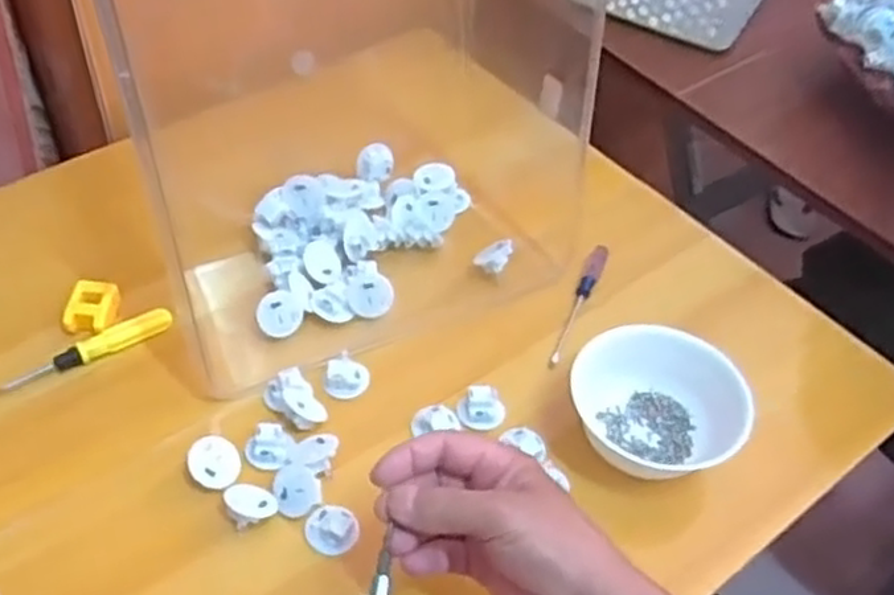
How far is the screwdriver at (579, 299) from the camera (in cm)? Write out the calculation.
Opposite edges: (600, 245), (553, 368)
True size parallel to the image plane: about 10.0 cm
Apparent size = sqrt((600 - 553)^2 + (368 - 245)^2) = 132 px
Focal length: about 870 px
Distance = focal length * true size / apparent size = 870 * 10.0 / 132 = 65.9 cm
